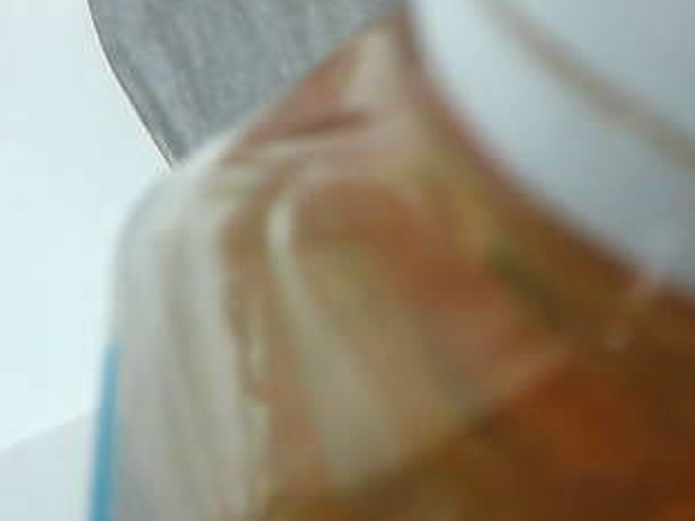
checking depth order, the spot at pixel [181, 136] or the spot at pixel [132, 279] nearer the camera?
That's the spot at pixel [132, 279].

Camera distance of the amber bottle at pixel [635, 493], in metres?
I'd estimate 0.142 meters.

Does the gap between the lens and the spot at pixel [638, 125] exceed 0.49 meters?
Nope

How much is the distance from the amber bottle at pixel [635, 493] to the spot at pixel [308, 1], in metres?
My estimate is 0.353 meters.

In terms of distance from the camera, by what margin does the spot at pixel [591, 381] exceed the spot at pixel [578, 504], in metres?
The spot at pixel [591, 381] is farther by 0.048 meters.

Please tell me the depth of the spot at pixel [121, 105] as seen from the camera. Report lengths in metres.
About 0.808 meters from the camera.

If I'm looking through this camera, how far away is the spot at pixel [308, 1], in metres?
The spot at pixel [308, 1] sits about 0.456 meters away.

